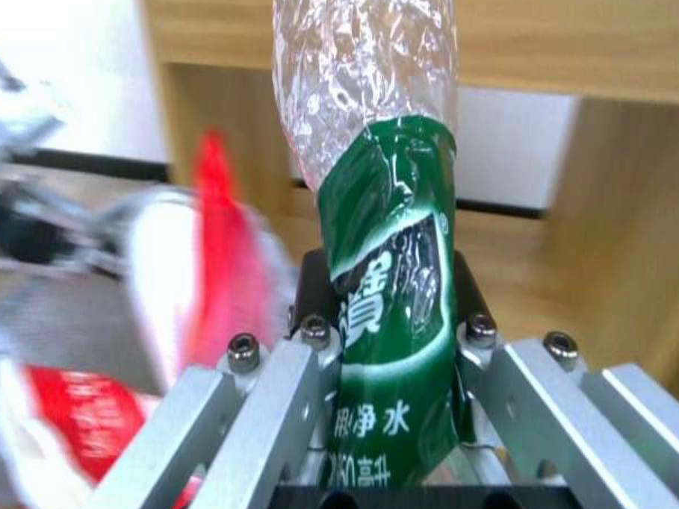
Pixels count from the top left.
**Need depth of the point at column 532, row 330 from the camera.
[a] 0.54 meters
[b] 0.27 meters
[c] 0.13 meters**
[a] 0.54 meters

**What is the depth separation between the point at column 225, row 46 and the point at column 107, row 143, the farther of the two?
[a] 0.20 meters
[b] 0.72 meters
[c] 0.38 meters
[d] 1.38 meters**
[b] 0.72 meters

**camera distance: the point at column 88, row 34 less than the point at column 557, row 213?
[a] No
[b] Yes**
[a] No

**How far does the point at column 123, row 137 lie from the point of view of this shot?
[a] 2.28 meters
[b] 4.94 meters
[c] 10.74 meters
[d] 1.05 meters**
[d] 1.05 meters

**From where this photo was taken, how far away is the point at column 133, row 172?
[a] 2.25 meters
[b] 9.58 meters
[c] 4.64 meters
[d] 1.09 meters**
[d] 1.09 meters

